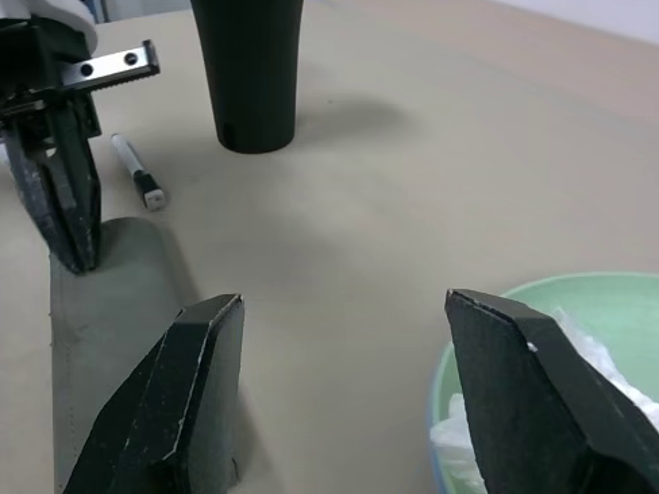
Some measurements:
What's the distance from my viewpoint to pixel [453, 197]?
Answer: 339 millimetres, roughly.
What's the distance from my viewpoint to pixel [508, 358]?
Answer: 79 millimetres, roughly.
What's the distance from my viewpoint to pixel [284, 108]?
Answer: 371 millimetres, roughly.
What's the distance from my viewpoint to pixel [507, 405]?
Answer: 79 millimetres, roughly.
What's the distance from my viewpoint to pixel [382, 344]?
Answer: 240 millimetres, roughly.
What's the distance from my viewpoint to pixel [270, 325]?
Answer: 248 millimetres, roughly.
